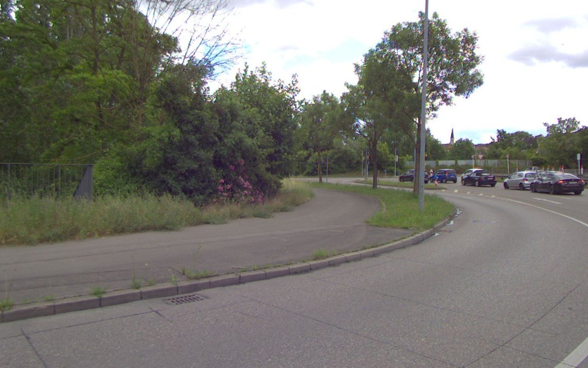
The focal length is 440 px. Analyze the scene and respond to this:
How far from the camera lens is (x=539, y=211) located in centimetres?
1825

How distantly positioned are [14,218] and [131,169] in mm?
6585

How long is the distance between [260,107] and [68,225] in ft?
31.5

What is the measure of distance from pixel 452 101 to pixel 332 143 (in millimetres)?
58034

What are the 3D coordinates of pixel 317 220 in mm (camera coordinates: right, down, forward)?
(644, 982, 12492)

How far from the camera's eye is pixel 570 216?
53.4ft

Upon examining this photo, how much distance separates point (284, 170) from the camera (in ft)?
61.1

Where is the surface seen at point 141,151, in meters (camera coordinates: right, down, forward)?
(-4.99, -1.01, 14.11)

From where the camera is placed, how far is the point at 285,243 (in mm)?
8618

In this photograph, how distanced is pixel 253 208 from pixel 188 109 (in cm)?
361

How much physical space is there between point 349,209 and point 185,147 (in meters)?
6.25

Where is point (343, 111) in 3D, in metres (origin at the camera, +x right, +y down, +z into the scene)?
(3.59, -5.12, 32.23)

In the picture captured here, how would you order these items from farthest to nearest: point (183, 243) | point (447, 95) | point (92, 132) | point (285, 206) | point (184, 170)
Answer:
point (447, 95) > point (92, 132) > point (285, 206) > point (184, 170) > point (183, 243)

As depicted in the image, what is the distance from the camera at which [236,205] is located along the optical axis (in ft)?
44.1

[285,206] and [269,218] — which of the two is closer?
[269,218]

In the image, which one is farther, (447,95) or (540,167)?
(540,167)

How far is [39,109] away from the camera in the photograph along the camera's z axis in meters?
18.4

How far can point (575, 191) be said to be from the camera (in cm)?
3103

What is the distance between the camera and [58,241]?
7.81 metres

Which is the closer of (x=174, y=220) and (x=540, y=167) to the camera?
(x=174, y=220)

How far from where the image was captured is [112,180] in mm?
13819

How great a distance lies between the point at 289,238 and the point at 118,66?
465 inches

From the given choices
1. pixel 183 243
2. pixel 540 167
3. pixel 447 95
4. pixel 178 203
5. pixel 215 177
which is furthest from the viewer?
pixel 540 167
